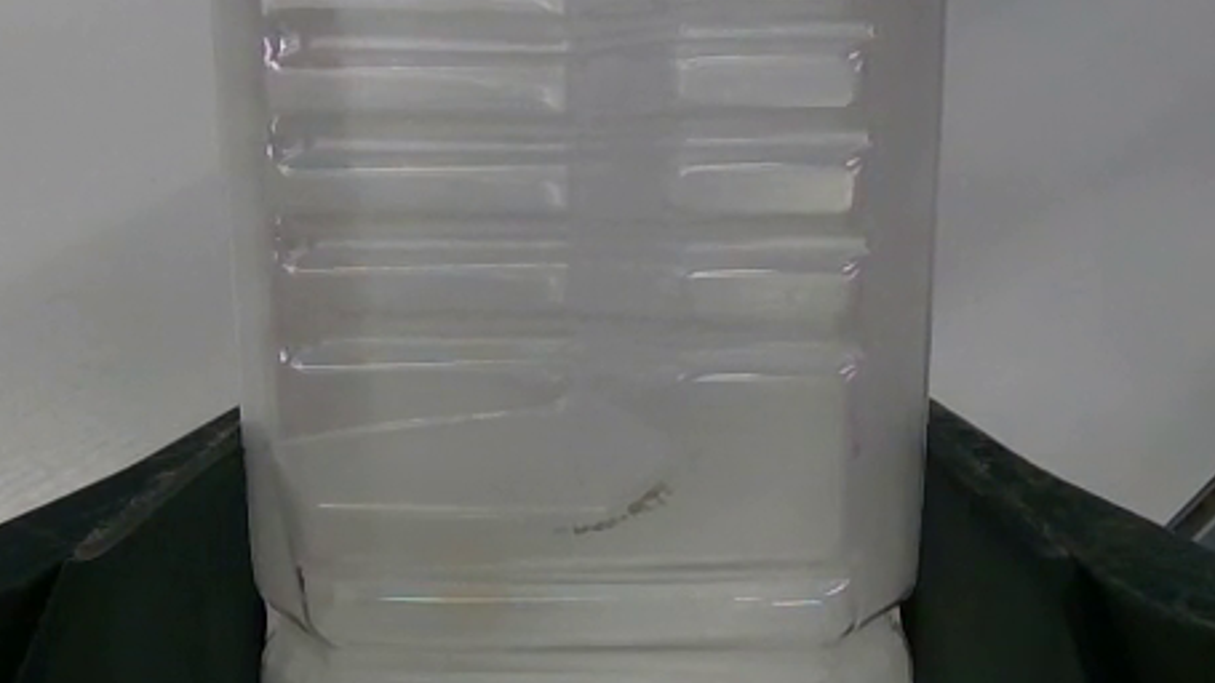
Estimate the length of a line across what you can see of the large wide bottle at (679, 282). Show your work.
True size ≈ 7.4 cm
Endpoints: (238, 282), (927, 282)
Size in pixels = 927 - 238 = 689 px
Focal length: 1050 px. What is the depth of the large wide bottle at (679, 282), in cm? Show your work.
Depth = focal length × true size / size in pixels = 1050 × 7.4 / 689 = 11.3 cm
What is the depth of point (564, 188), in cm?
10.7
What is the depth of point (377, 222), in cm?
10.7
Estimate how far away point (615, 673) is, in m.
0.115
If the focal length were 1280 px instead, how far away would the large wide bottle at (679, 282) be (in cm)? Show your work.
Depth = focal length × true size / size in pixels = 1280 × 7.4 / 689 = 13.7 cm
